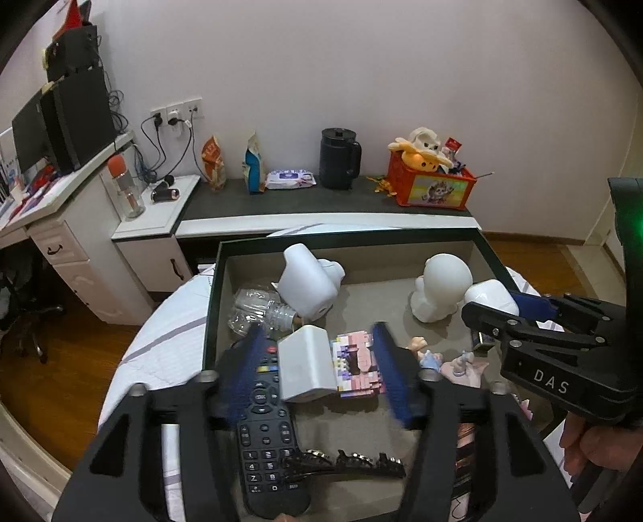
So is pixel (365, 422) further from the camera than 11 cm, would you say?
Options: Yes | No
Yes

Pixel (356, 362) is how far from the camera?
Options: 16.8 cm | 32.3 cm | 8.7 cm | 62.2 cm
16.8 cm

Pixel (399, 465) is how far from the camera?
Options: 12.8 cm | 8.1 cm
12.8 cm

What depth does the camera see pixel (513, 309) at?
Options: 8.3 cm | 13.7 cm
13.7 cm

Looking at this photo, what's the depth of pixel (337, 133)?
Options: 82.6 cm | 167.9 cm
82.6 cm

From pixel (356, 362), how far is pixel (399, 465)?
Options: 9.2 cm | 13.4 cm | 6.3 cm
9.2 cm

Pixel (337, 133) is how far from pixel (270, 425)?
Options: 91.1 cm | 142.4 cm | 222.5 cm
91.1 cm

